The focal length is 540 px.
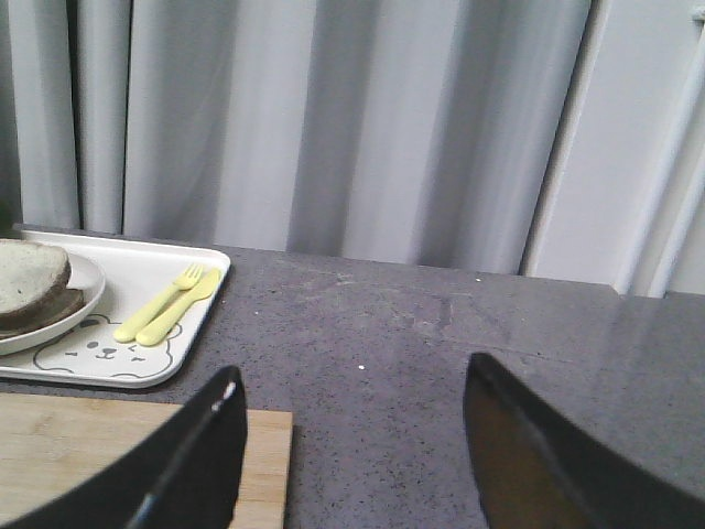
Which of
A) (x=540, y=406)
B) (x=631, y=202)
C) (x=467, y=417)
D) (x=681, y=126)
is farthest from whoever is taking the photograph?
(x=631, y=202)

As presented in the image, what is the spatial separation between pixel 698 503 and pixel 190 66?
710 mm

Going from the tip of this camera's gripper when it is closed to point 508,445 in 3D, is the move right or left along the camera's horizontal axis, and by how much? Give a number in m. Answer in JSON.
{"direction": "right", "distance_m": 0.023}

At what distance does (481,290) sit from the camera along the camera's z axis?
0.701 meters

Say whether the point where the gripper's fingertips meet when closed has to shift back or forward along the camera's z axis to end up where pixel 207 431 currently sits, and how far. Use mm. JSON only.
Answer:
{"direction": "back", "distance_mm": 30}

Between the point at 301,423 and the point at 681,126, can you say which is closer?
the point at 301,423

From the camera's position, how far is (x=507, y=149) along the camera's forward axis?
0.702 meters

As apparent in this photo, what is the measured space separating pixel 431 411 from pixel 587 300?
34.5 cm

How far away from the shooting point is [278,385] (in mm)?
480

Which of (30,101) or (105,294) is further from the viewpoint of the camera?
(30,101)

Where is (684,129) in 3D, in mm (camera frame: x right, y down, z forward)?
(398, -145, 649)

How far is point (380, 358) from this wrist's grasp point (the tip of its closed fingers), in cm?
42.6

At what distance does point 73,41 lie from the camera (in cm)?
64.9

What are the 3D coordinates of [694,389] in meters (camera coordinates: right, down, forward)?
(0.346, 0.138, 0.548)

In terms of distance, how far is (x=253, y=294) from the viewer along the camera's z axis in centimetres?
62.2

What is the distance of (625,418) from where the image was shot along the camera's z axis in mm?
494

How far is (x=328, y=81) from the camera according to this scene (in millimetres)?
673

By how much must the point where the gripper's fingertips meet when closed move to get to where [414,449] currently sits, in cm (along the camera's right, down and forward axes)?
(4.8, 12.3, 31.1)

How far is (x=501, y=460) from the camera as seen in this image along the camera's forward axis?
91mm

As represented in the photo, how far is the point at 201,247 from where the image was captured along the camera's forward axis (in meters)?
0.741

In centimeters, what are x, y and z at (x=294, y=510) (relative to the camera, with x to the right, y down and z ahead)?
(-3.6, 17.1, 36.2)

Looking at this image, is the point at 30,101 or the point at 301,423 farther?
the point at 30,101

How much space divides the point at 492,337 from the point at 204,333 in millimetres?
306

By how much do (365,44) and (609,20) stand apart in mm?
280

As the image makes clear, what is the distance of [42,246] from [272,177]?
294 millimetres

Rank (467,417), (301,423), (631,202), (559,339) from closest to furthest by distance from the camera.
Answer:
(467,417) → (301,423) → (559,339) → (631,202)

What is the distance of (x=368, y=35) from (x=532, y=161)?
0.852 ft
